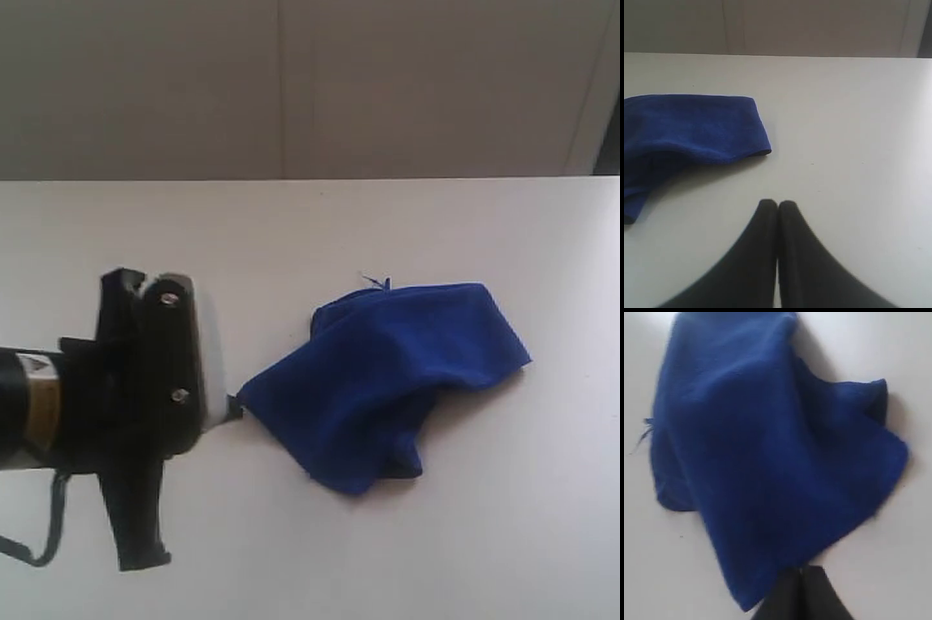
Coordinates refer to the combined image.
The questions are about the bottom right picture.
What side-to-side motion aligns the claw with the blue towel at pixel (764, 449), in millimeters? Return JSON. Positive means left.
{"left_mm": 21}

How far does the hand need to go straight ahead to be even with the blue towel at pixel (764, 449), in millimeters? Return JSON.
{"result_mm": 147}

